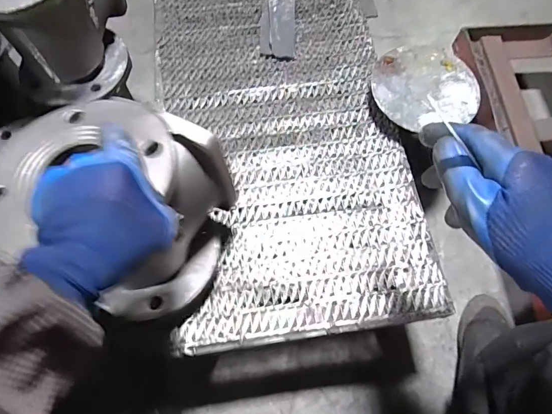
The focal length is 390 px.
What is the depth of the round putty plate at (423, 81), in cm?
60.9
